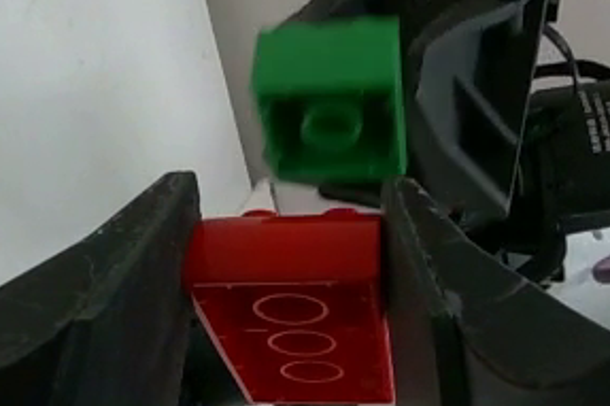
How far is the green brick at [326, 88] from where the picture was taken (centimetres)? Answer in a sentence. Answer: From the viewpoint of this photo, the green brick at [326, 88] is 17.7 centimetres away.
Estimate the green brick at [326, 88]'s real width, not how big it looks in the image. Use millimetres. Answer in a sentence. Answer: The width across the green brick at [326, 88] works out to 32 millimetres.
